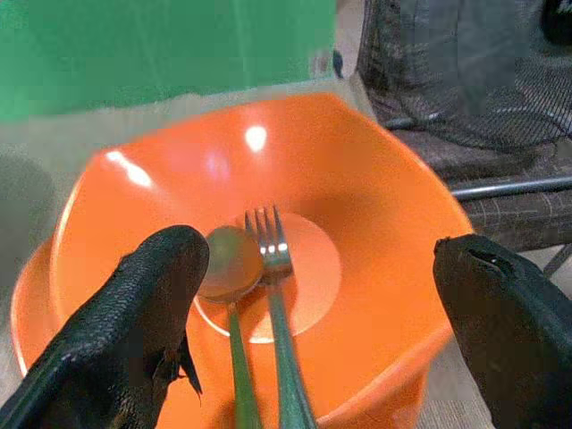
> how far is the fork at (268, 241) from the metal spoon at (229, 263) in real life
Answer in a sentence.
The actual distance between the metal spoon at (229, 263) and the fork at (268, 241) is close to 3 centimeters.
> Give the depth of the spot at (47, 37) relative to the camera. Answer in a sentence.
From the lens, the spot at (47, 37) is about 27 centimeters away.
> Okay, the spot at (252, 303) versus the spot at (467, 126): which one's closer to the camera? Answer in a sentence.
Of the spot at (252, 303) and the spot at (467, 126), the camera is closer to the spot at (252, 303).
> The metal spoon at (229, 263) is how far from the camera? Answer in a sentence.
Relative to the camera, the metal spoon at (229, 263) sits at a depth of 20 centimeters.
